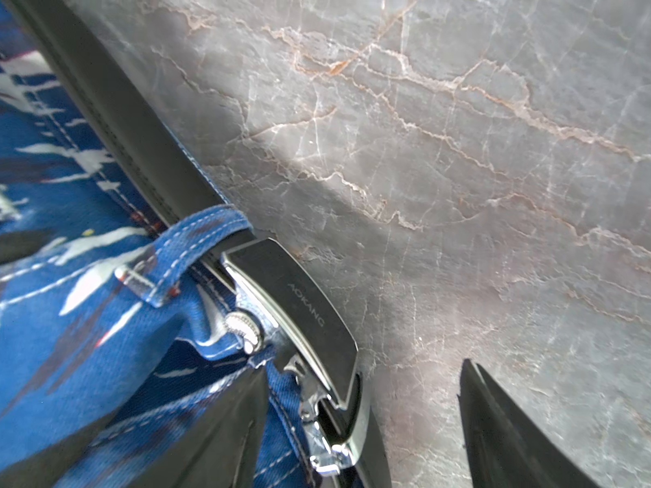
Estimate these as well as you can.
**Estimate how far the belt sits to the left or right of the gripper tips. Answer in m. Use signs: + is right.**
-0.037

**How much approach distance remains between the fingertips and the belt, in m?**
0.016

